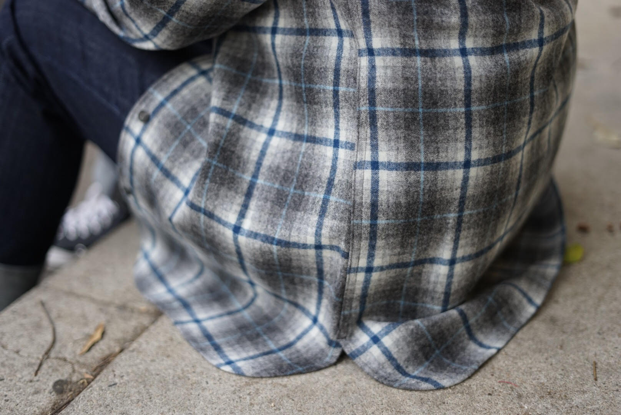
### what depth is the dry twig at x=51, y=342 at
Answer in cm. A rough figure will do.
98 cm or so.

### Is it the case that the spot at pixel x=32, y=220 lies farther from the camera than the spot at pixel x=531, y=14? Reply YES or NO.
YES

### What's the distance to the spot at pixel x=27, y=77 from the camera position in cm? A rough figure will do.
It's roughly 98 cm from the lens.

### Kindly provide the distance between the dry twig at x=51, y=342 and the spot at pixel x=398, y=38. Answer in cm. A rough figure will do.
Estimated: 56 cm.

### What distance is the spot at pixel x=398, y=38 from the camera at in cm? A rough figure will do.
78 cm or so.

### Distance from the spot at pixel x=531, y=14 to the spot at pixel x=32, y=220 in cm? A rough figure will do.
Around 66 cm.

